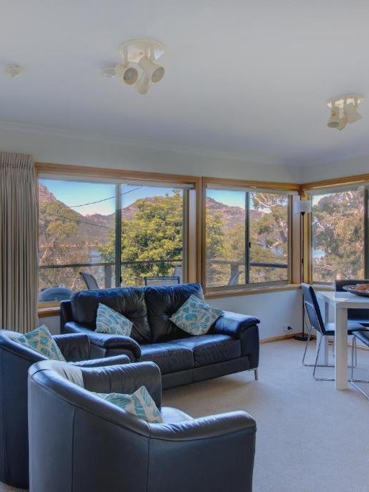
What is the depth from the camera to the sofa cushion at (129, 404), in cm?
157.4
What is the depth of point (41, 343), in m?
2.445
